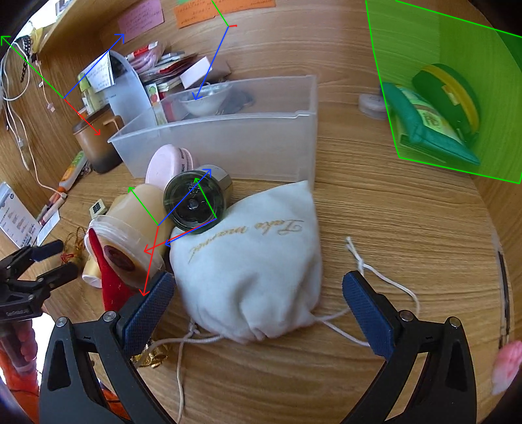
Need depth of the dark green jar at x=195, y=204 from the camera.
~12.1cm
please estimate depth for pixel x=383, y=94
~26.1cm
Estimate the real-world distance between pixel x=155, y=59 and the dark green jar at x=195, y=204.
~36.5cm
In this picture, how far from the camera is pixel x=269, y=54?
~29.1cm
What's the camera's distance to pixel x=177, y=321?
~12.3cm
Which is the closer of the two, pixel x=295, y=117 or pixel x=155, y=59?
pixel x=295, y=117
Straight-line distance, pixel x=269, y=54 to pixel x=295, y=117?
~28.4cm
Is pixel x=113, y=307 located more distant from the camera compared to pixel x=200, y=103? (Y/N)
N
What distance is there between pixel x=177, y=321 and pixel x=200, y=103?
~33.0cm
